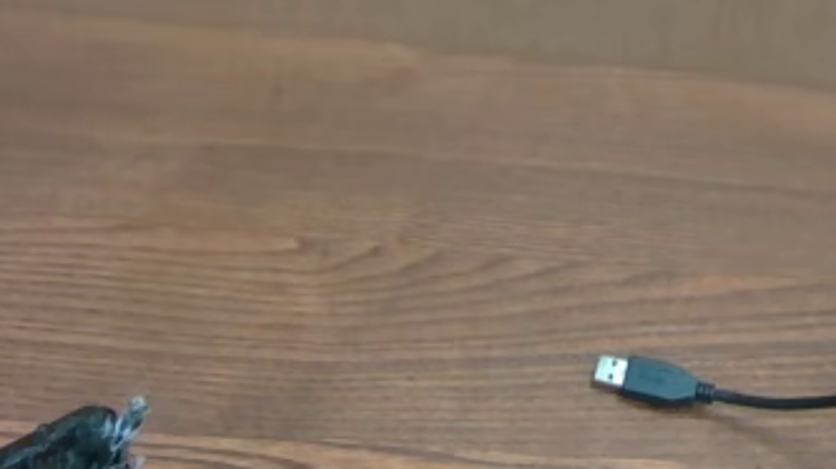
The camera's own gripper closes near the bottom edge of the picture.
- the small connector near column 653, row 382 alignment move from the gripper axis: Right: 5 cm, then down: 15 cm.
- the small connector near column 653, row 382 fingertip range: 24 cm.
